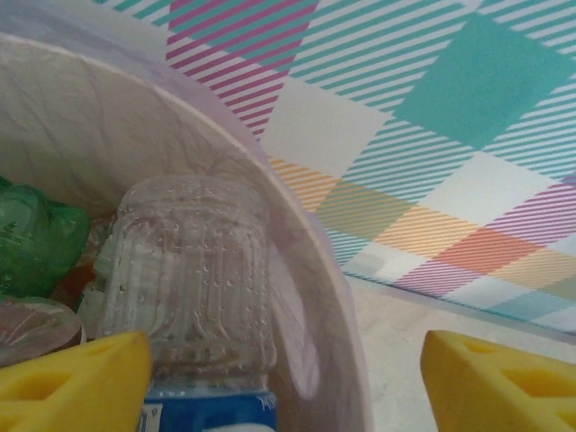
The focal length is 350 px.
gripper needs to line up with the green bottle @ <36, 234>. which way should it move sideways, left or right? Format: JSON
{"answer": "left"}

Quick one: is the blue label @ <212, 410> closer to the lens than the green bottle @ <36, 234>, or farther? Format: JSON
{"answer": "closer"}

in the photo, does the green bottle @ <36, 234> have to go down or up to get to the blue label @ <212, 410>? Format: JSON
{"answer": "down"}

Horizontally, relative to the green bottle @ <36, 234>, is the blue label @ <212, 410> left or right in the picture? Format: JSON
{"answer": "right"}

